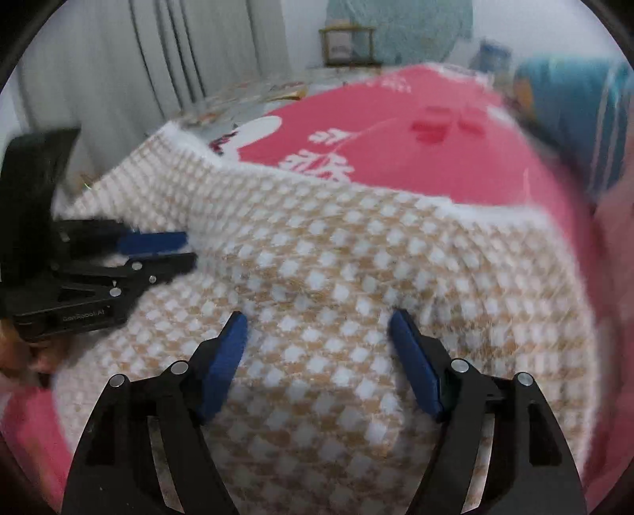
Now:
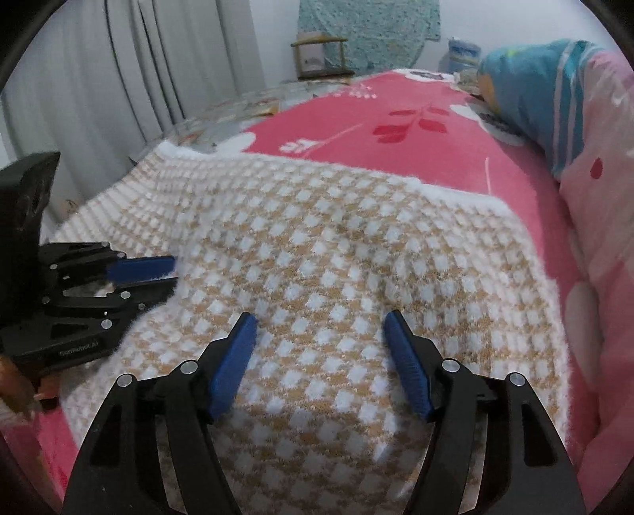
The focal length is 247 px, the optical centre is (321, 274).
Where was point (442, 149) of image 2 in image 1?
[481, 154]
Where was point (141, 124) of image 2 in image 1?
[160, 101]
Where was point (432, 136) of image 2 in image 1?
[470, 139]
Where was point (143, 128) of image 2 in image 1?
[162, 105]
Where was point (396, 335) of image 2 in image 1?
on the gripper
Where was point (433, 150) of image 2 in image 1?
[472, 154]
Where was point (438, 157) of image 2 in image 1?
[477, 163]
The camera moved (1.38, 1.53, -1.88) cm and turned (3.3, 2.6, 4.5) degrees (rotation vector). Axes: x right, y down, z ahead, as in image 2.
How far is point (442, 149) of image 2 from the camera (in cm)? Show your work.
Match in image 1: (481, 154)
Lens distortion: too large to triangulate
Depth ≈ 25.3 cm
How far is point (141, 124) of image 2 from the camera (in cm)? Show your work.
Match in image 1: (160, 101)
Lens distortion: too large to triangulate
Depth ≈ 118.0 cm
